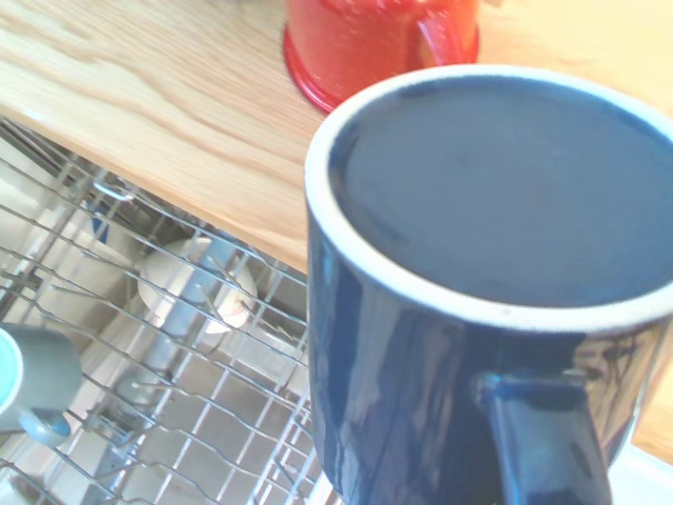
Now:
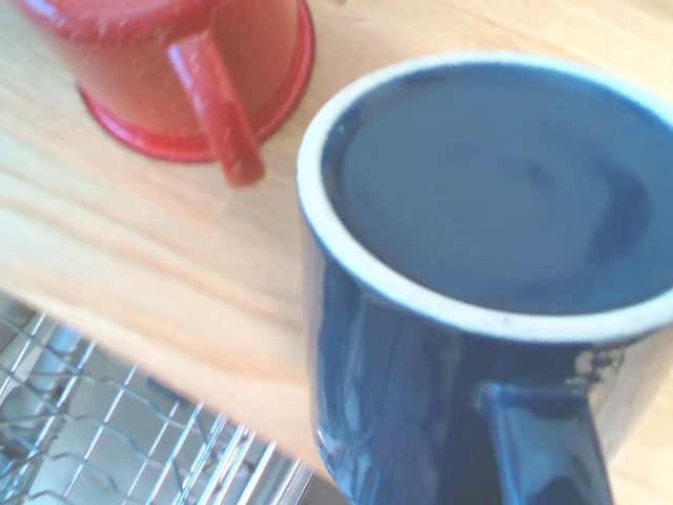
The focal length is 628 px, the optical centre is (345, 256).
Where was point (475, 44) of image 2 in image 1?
[609, 37]
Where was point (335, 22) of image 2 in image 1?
[493, 21]
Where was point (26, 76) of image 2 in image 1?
[247, 64]
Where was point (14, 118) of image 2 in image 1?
[239, 96]
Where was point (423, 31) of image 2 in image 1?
[565, 27]
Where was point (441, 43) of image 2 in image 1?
[581, 36]
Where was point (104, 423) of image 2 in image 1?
[216, 402]
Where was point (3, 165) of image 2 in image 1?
[232, 133]
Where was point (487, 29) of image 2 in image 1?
[618, 26]
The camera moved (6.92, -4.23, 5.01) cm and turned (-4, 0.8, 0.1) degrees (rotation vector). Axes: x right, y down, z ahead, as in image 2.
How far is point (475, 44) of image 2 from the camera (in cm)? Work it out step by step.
Match in image 1: (609, 37)
Lens distortion: small
Without the rotation = (609, 37) rotated by (4, -0.8, -0.1) degrees = (605, -12)
Parallax in x = 605 - 475 = 130 px
Pixels from centre = 605 - 345 = 260 px
Depth = (focal length * move right - pixels from centre * move ahead) / parallax = (628 * 6.92 - 260 * 5.01) / 130 = (4345.76 - 1302.6) / 130 = 3043.16 / 130 = 23.4 cm
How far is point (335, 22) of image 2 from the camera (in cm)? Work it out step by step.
Match in image 1: (493, 21)
Lens distortion: small
Without the rotation = (493, 21) rotated by (4, -0.8, -0.1) degrees = (488, -30)
Parallax in x = 488 - 335 = 153 px
Pixels from centre = 488 - 345 = 143 px
Depth = (focal length * move right - pixels from centre * move ahead) / parallax = (628 * 6.92 - 143 * 5.01) / 153 = (4345.76 - 716.43) / 153 = 3629.33 / 153 = 23.7 cm
